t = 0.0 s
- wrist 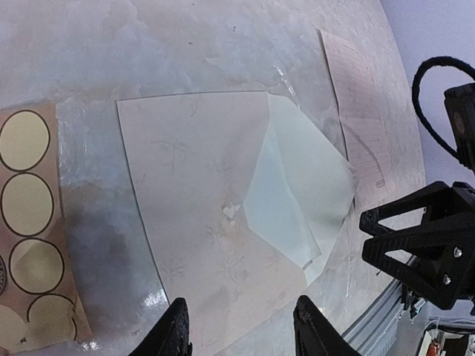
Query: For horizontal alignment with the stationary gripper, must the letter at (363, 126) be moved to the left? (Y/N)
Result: Y
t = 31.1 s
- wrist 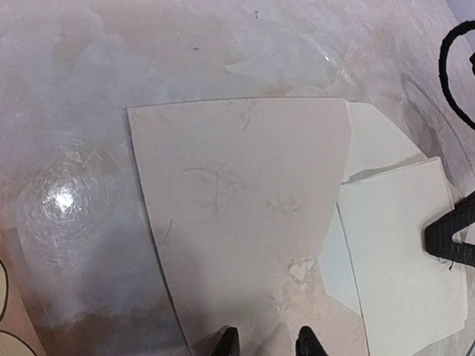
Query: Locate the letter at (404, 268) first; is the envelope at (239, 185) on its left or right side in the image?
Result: left
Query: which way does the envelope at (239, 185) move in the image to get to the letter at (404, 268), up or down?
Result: down
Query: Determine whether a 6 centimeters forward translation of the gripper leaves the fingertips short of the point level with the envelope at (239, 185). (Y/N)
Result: N
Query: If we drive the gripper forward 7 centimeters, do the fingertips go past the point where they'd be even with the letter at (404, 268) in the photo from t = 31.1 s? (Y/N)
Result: Y
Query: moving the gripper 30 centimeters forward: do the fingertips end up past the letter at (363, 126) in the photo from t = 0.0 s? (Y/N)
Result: Y
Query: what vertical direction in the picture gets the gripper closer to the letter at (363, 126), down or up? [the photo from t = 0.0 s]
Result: up
